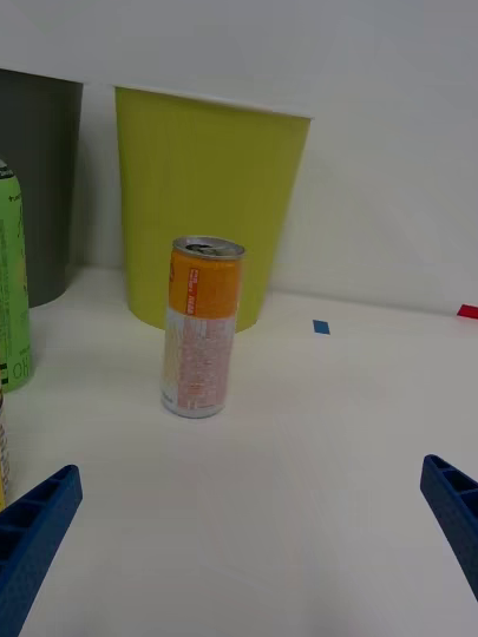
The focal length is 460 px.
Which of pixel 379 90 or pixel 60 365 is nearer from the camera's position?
pixel 60 365

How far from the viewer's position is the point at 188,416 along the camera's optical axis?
14.28 inches

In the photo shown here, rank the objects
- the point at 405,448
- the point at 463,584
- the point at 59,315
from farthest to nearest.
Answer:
the point at 59,315
the point at 405,448
the point at 463,584

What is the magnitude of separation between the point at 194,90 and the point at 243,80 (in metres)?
0.06

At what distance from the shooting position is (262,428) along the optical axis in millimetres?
365

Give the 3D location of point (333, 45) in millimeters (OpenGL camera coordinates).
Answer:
(107, 309, -530)

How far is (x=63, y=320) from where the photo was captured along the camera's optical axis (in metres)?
0.49

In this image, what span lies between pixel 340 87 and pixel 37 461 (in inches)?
20.01

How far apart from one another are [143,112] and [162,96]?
0.084ft

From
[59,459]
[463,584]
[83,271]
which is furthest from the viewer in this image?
[83,271]

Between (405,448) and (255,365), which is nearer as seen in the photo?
(405,448)

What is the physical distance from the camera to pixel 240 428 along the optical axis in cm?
36.1

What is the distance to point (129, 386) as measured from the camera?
39.5 centimetres

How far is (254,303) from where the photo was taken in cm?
52.7

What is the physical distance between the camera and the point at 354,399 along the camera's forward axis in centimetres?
42.5

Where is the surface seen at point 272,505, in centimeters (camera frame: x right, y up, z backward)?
(2.1, -12.1, -29.3)

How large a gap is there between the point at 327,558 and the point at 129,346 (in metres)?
0.28

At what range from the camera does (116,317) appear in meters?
0.51

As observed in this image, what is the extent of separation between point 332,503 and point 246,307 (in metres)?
0.26

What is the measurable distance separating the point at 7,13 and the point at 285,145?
1.172 feet

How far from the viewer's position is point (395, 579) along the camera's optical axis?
252 mm

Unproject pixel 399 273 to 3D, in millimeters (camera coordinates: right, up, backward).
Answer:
(226, 64, -648)

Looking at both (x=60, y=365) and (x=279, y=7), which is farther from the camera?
(x=279, y=7)
